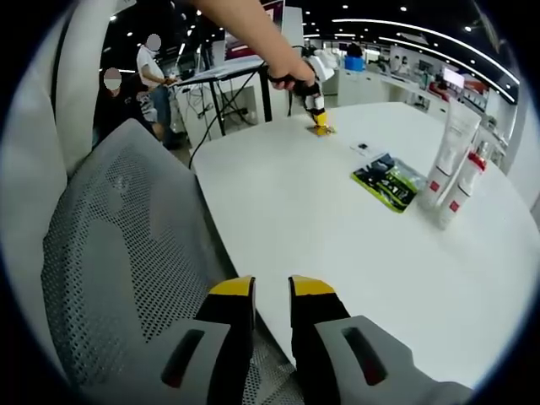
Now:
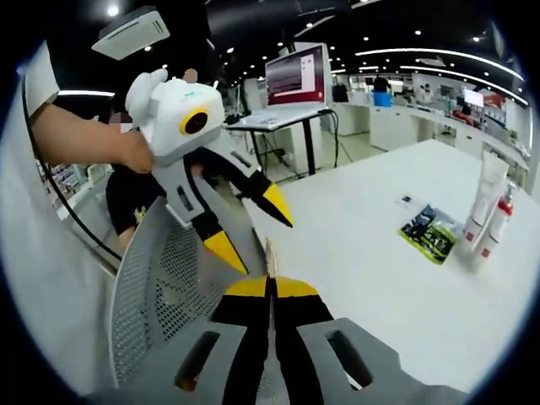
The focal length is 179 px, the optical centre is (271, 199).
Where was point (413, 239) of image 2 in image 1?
[368, 184]
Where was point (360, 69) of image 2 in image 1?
[336, 35]
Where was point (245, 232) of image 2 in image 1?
[188, 178]
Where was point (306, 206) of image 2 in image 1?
[252, 150]
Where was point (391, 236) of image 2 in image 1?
[343, 179]
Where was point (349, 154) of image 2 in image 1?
hidden
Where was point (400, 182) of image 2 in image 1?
[358, 132]
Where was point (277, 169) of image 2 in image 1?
[238, 127]
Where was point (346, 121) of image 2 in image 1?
hidden
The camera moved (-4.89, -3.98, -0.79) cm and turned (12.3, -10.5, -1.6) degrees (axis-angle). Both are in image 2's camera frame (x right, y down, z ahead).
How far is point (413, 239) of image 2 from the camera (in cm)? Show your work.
Same point in image 1: (368, 184)
Lens distortion: too large to triangulate
Depth ≈ 25.0 cm
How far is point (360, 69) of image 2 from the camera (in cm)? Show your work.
Same point in image 1: (336, 35)
Lens distortion: too large to triangulate
Depth ≈ 386.5 cm
